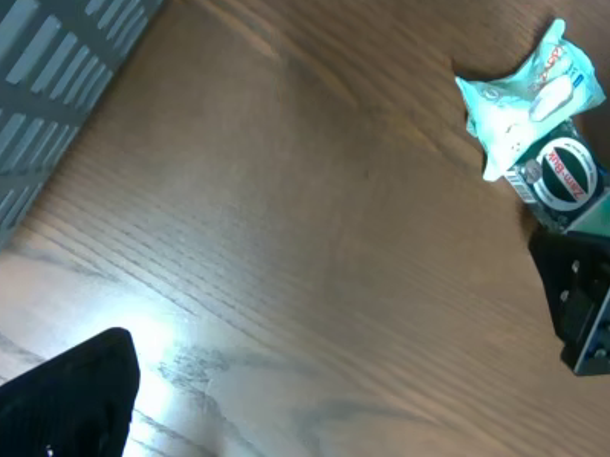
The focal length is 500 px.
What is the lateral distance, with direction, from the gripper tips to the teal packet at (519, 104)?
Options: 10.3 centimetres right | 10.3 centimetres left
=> 10.3 centimetres right
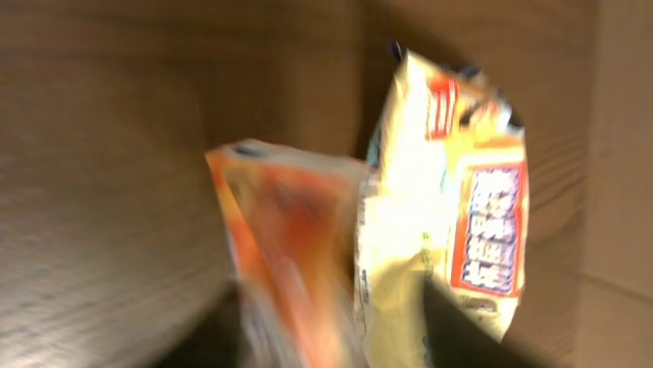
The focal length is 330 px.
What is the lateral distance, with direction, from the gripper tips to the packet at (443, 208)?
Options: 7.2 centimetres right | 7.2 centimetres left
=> 7.2 centimetres right
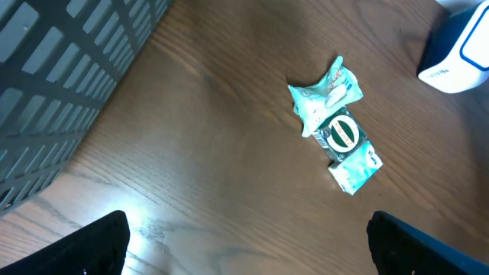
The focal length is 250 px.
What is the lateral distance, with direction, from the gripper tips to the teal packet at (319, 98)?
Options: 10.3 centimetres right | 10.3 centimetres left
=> 10.3 centimetres right
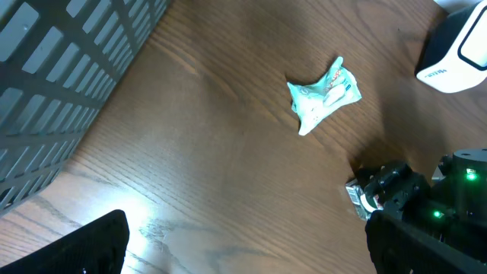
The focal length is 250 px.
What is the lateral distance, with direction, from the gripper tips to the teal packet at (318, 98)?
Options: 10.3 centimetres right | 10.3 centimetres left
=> 10.3 centimetres right
